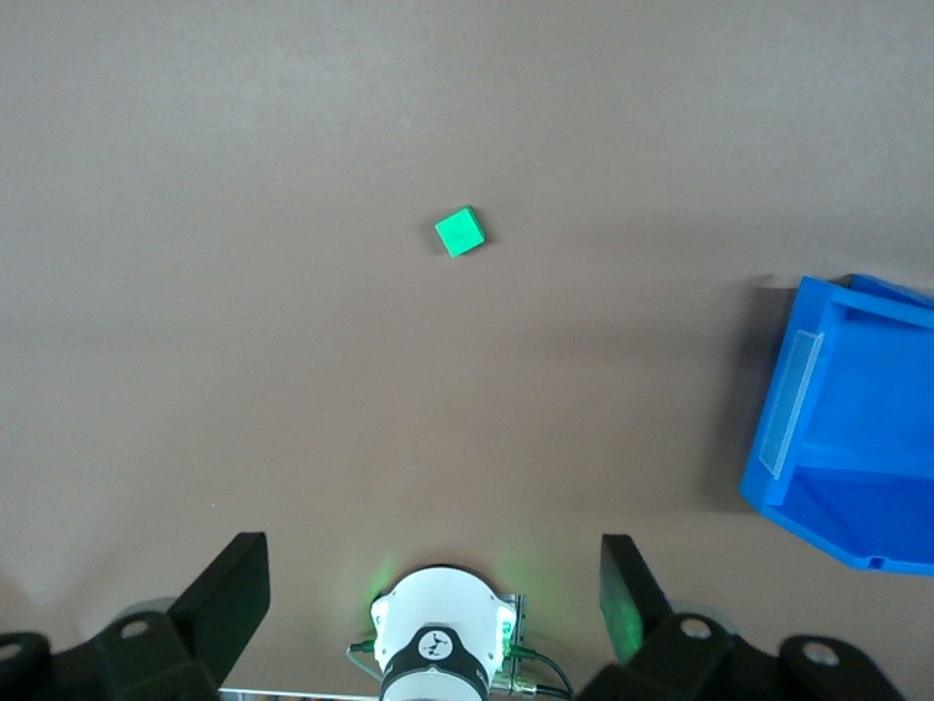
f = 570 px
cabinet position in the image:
Not visible.
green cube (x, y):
(458, 231)
